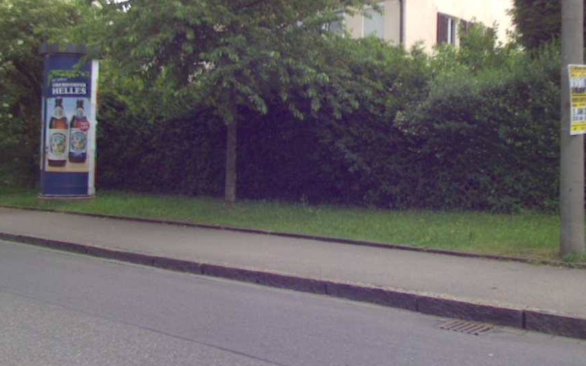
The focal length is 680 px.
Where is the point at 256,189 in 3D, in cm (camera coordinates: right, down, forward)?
(-93, 16, 1724)

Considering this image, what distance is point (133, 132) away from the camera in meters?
20.0

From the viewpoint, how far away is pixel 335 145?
1513cm

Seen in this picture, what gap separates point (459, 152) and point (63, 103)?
1000 cm

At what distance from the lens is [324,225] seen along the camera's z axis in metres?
12.2

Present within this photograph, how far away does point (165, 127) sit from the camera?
1911cm

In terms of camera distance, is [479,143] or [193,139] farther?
[193,139]

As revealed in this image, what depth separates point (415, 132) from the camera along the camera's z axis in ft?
43.5

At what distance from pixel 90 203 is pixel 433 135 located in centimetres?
915

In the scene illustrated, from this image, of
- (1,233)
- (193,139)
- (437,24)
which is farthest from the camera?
(437,24)

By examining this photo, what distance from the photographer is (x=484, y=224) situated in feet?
37.1

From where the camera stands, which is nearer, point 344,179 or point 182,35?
point 182,35

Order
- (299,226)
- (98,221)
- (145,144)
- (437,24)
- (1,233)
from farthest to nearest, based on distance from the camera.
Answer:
1. (437,24)
2. (145,144)
3. (98,221)
4. (1,233)
5. (299,226)

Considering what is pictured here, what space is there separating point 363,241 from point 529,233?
97.0 inches

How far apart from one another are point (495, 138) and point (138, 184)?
11.7 meters

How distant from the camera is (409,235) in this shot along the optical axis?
34.7ft

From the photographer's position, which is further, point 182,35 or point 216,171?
point 216,171

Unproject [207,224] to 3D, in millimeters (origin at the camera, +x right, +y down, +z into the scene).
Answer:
(-1637, 765, 13103)

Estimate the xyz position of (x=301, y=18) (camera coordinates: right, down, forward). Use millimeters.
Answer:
(207, -3629, 15194)

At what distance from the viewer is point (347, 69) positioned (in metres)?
14.0

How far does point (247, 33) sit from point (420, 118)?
149 inches

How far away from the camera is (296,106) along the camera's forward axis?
51.3 feet

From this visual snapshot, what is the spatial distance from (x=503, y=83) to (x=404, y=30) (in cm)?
1092
